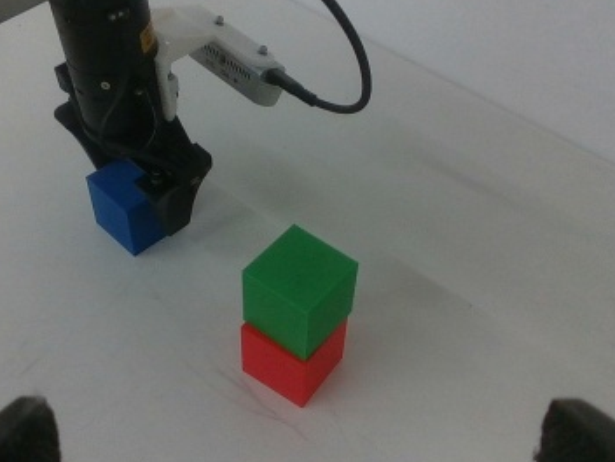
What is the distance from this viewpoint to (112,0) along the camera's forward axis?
1.411ft

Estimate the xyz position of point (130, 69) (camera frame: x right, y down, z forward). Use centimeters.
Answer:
(-10.7, -9.8, 47.3)

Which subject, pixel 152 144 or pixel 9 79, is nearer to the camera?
pixel 152 144

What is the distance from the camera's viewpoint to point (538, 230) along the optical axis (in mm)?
634

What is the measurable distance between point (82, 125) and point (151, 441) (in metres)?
0.217

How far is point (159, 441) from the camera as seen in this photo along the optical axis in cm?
49.9

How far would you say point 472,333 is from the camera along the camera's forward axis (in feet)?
1.861

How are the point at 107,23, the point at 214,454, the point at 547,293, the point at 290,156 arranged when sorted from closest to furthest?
the point at 107,23 → the point at 214,454 → the point at 547,293 → the point at 290,156

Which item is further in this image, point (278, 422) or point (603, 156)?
point (603, 156)

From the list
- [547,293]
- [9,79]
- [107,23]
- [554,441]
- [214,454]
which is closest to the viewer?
[554,441]

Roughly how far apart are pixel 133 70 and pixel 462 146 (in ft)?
1.055

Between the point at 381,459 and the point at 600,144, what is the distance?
0.353 metres

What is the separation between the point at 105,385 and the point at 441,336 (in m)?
0.234

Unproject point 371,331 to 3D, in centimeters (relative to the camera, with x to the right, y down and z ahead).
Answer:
(4.5, 7.1, 56.2)

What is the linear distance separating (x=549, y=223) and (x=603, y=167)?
8.8 centimetres

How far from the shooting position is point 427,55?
76.4 cm

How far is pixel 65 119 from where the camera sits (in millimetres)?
554

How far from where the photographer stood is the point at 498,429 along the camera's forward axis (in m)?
0.519

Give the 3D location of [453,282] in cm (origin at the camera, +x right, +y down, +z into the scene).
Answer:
(10.8, 3.8, 59.5)

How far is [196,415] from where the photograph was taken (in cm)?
51.2

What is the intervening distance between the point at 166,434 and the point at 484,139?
0.377m

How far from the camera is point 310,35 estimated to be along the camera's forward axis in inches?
31.23
